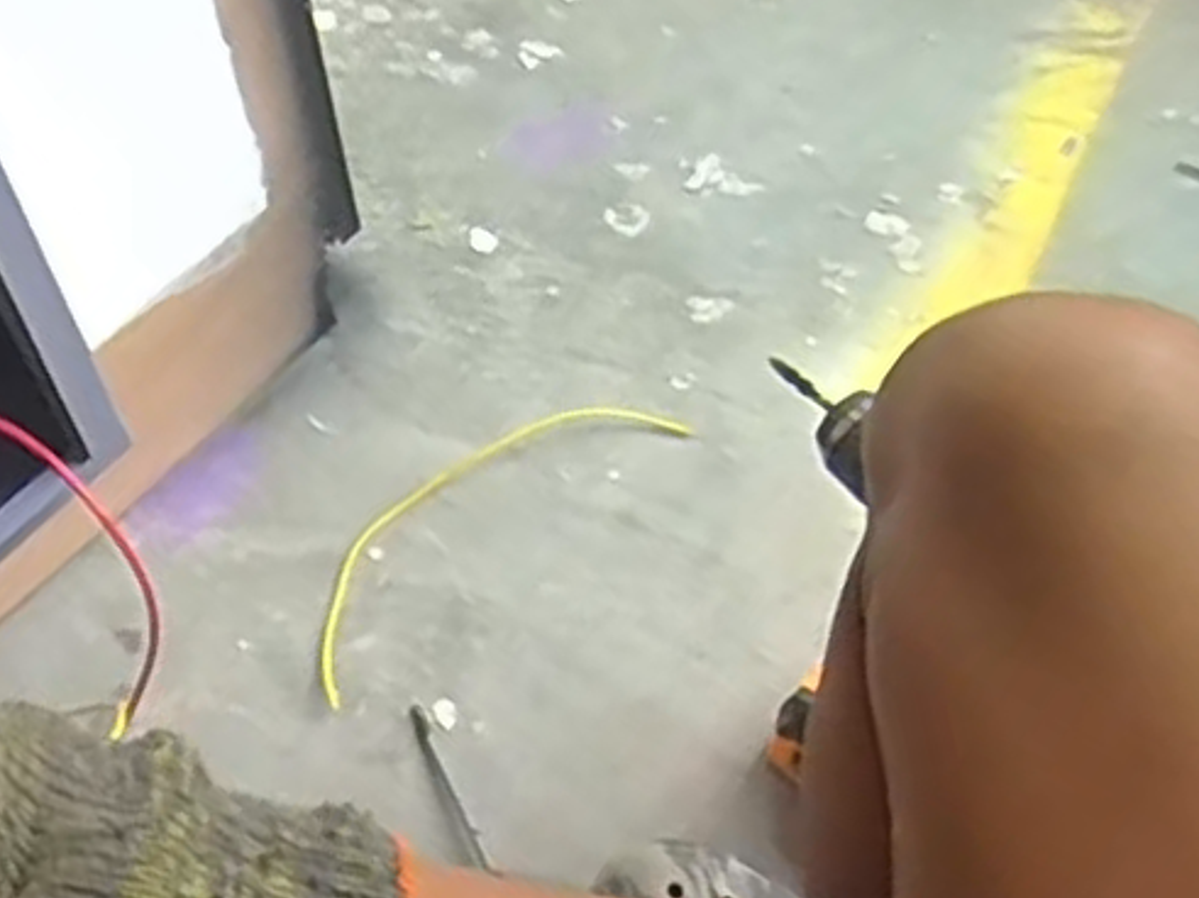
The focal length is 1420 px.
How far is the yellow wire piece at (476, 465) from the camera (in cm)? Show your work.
Opposite edges: (320, 700), (678, 421)
True size ≈ 26.9 cm
Size in pixels = √((678 − 320)² + (700 − 421)²) = 454 px
Depth = focal length × true size / size in pixels = 1420 × 26.9 / 454 = 84.1 cm
